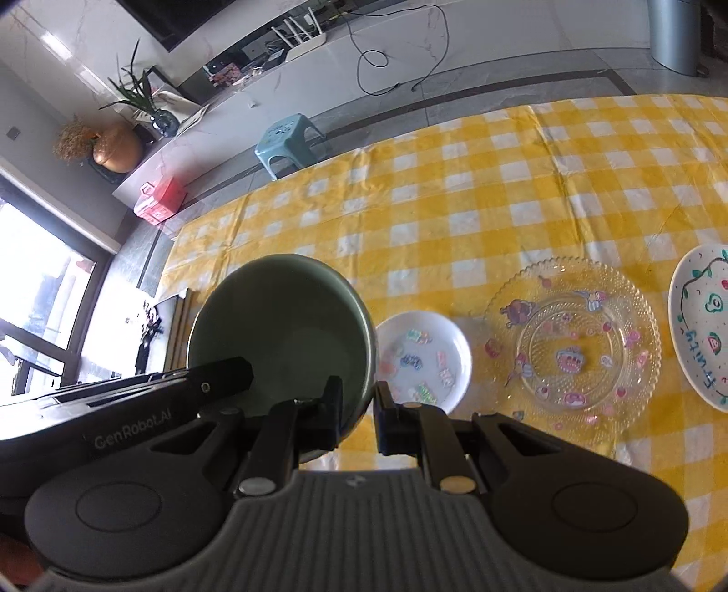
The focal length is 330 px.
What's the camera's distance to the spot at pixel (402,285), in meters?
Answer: 0.317 m
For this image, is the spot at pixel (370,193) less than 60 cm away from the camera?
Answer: yep
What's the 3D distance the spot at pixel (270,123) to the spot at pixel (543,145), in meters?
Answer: 1.443 m
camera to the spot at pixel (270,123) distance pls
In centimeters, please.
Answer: 141.1 cm
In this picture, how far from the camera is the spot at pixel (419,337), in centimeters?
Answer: 28.3 cm
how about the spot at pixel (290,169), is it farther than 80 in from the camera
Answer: nope
